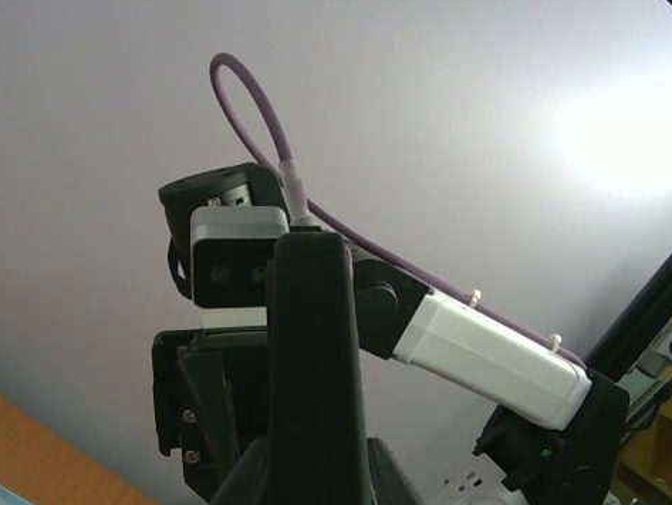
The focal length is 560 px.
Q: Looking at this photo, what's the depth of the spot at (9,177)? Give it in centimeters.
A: 69.1 cm.
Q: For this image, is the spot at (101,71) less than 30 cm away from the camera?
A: No.
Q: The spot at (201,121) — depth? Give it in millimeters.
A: 711 mm.
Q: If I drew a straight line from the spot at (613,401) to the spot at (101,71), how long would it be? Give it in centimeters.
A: 66.8 cm.
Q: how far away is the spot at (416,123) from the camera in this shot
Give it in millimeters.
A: 737 mm.
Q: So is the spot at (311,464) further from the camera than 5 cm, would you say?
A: Yes.
